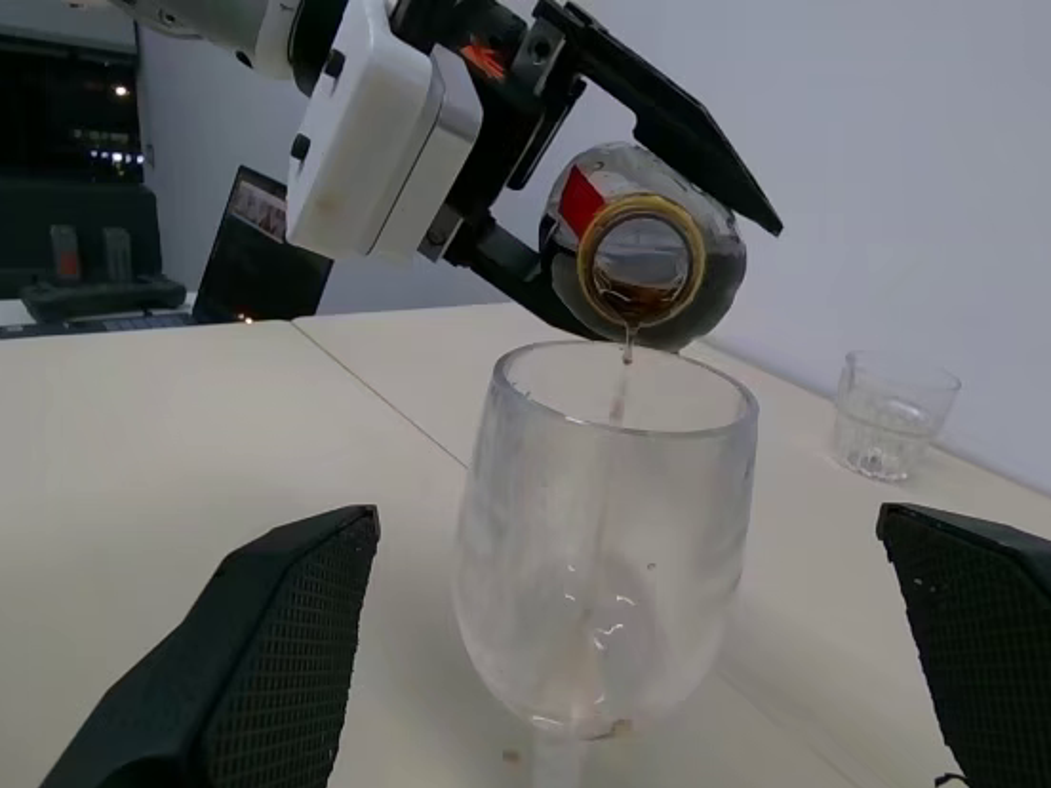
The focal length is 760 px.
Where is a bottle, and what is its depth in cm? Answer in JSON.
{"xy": [621, 210], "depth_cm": 18.1}
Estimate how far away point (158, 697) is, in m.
0.060
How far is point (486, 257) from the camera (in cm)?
21.2
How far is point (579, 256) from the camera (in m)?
0.185
